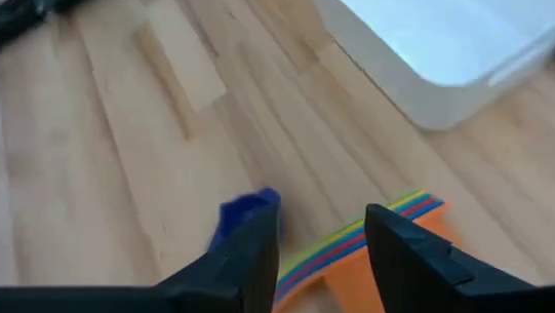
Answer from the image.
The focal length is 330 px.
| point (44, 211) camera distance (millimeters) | 365 |
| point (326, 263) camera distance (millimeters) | 202 |
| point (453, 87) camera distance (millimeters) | 201 |
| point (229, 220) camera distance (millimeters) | 278 |
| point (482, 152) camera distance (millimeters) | 254 |
